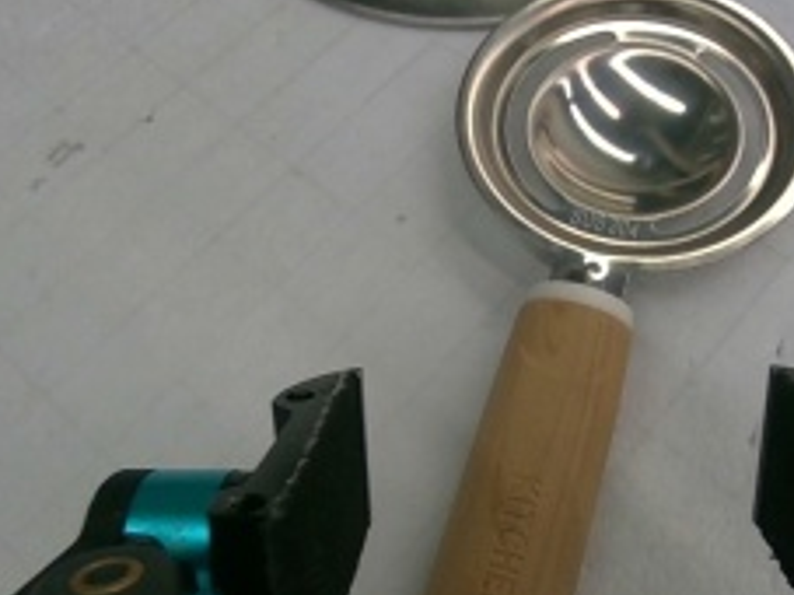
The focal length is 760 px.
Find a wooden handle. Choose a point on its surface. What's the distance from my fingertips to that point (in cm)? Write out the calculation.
Where the fingertips would meet: pixel (545, 439), depth ~ 11.2 cm
Wooden handle: pixel (515, 554), depth ~ 11.7 cm
Forward = object depth - fingertip depth = 11.7 - 11.2 = 0.5 cm
Right of the fingertips ~ -0.4 cm
Down from the fingertips ~ 1.8 cm
Total distance = sqrt(forward**2 + right**2 + down**2) = sqrt(0.5**2 + (-0.4)**2 + 1.8**2) = 1.9 cm
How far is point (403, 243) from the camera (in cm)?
16.1
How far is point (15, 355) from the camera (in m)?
0.157
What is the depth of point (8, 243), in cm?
16.8
